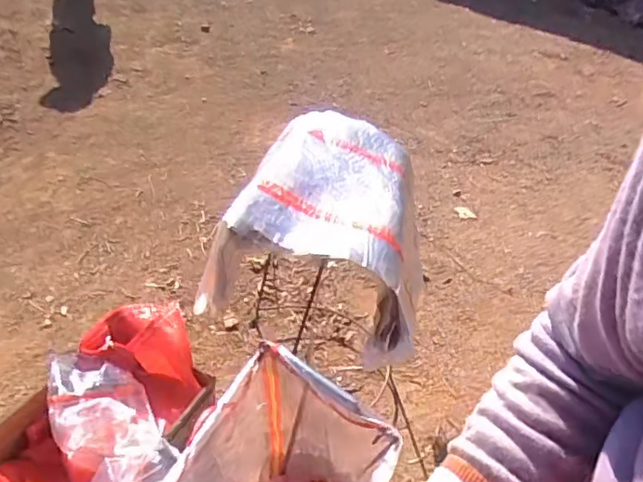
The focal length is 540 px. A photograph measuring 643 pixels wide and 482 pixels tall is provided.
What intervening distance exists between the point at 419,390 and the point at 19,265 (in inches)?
49.89

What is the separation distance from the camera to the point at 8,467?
3.219 ft

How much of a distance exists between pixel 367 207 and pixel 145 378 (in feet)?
1.922

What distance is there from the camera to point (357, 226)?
1.003 m

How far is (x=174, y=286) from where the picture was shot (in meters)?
1.660

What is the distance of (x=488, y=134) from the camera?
2623 millimetres

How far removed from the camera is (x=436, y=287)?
1788 millimetres

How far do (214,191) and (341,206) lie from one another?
112.4 cm

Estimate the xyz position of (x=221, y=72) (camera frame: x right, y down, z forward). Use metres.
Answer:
(-0.501, -0.850, 2.734)

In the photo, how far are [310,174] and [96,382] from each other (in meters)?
0.591

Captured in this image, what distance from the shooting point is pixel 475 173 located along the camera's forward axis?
2.338 m

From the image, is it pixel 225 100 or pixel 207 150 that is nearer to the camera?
pixel 207 150

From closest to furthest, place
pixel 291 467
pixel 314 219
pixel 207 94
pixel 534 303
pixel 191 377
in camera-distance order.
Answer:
1. pixel 291 467
2. pixel 314 219
3. pixel 191 377
4. pixel 534 303
5. pixel 207 94

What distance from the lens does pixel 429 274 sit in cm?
182.4

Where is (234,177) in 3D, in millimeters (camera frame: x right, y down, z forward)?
(-348, -256, 2183)

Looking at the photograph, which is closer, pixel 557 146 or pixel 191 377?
pixel 191 377

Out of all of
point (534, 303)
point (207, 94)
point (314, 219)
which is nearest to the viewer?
point (314, 219)

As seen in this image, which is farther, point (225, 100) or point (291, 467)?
point (225, 100)

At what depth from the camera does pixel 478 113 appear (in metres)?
2.778

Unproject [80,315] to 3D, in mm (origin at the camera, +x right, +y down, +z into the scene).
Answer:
(-682, 212, 1534)

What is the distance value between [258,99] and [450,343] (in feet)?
5.175

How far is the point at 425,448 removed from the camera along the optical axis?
1343 millimetres

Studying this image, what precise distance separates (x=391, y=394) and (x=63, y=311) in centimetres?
94.4
